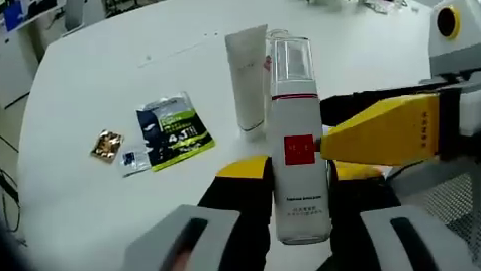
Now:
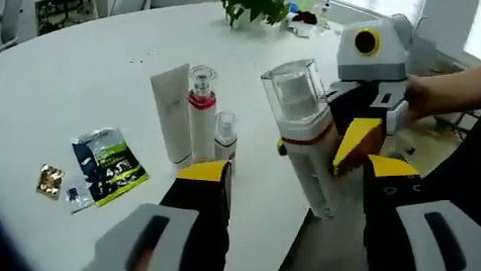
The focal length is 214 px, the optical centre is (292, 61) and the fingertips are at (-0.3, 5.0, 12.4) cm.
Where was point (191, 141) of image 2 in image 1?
[264, 108]
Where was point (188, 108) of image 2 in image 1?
[263, 74]
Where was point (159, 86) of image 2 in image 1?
[234, 46]
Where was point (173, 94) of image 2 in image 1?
[248, 56]
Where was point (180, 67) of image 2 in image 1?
[257, 27]
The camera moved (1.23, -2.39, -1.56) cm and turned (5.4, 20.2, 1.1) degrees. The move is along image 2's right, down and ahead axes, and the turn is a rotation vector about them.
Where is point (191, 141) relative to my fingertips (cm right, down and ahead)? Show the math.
Match in image 1: (264, 108)
Lens distortion: too large to triangulate
Estimated depth ≈ 31.3 cm
Right of the camera ≈ -17.0 cm
Down from the camera ≈ 13.3 cm
From the fingertips = (right, down, depth) - fingertips = (-17.0, 13.3, 31.3) - (-0.3, 5.0, 12.4) = (-16.7, 8.3, 18.9) cm
If I closed now, would that point be between the fingertips? no
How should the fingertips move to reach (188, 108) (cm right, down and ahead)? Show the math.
Match in image 1: (263, 74)
Lens distortion: too large to triangulate
Estimated depth ≈ 27.3 cm
Right of the camera ≈ -14.8 cm
Down from the camera ≈ 6.6 cm
From the fingertips = (right, down, depth) - fingertips = (-14.8, 6.6, 27.3) - (-0.3, 5.0, 12.4) = (-14.5, 1.6, 14.9) cm
If I closed now, would that point be between the fingertips? no
